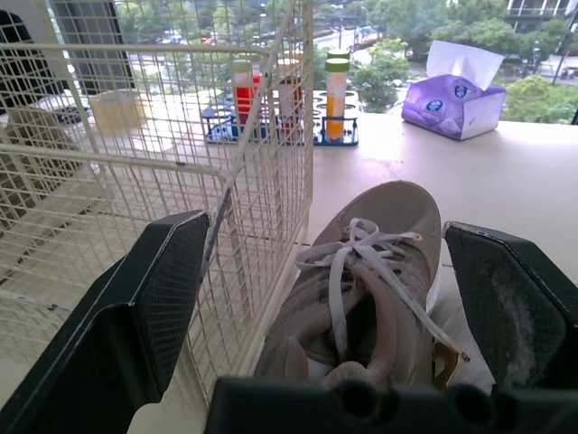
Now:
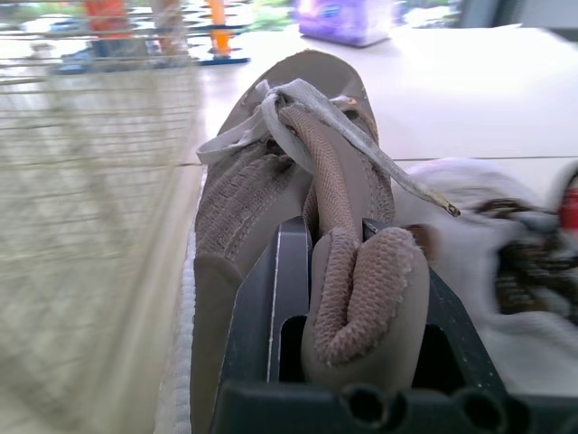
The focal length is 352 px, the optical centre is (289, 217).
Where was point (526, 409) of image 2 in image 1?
on the gripper
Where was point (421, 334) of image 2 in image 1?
on the gripper
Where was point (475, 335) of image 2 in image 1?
on the gripper
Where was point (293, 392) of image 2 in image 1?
on the gripper
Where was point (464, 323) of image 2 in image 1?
on the gripper
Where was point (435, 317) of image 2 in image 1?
on the gripper
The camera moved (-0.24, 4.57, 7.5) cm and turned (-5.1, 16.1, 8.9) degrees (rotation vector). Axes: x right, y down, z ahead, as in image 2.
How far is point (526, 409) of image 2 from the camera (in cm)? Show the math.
In image 1: it moves with the camera, so can't triangulate
Depth ≈ 5.1 cm
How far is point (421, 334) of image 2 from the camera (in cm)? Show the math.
In image 1: it moves with the camera, so can't triangulate
Depth ≈ 5.8 cm
